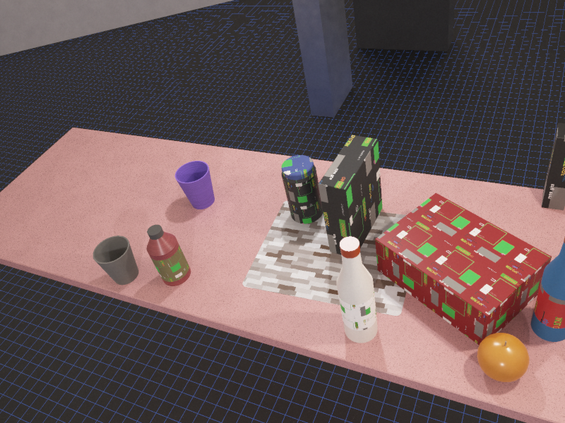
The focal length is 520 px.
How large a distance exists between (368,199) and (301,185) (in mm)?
141

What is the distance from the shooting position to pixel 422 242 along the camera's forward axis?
37.26 inches

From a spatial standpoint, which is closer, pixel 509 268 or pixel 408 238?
pixel 509 268

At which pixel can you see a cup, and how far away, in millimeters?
[197, 189], 1215 millimeters

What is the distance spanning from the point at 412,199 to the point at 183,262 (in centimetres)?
52.2

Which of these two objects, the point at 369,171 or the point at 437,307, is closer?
the point at 437,307

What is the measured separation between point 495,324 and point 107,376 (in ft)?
4.63

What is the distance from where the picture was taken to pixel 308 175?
1078 millimetres

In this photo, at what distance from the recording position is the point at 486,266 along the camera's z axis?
2.893ft

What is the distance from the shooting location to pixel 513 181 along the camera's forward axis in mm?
2143

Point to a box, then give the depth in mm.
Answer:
[352, 192], 970 mm

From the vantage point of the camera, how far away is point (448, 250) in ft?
3.02

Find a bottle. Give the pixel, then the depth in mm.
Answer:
[167,256], 1046 mm

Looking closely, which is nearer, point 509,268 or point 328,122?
point 509,268

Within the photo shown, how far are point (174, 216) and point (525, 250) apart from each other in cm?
78.1

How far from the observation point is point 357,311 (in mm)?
862

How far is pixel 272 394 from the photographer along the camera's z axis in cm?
165.5

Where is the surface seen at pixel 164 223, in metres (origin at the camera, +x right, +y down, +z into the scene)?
(-0.286, 0.030, 1.256)

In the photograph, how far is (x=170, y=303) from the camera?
107.2cm

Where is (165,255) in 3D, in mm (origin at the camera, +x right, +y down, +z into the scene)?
(-234, 89, 1042)
